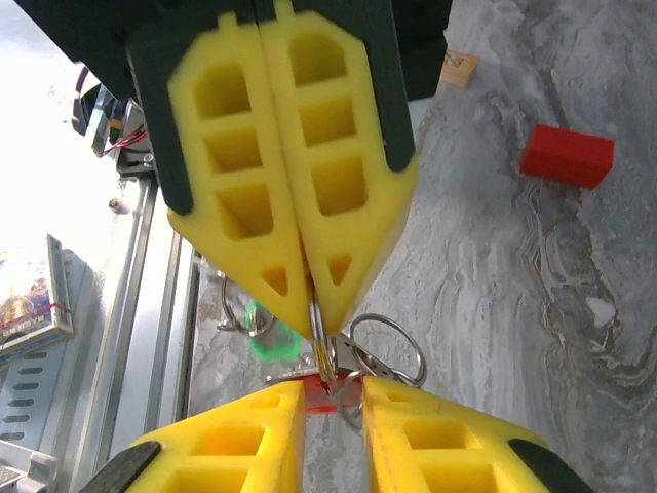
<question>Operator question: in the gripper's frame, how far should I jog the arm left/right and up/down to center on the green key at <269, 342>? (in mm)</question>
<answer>It's 43 mm to the left and 111 mm down.</answer>
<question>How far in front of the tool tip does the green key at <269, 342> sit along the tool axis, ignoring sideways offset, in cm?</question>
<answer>About 16.0 cm, forward only.</answer>
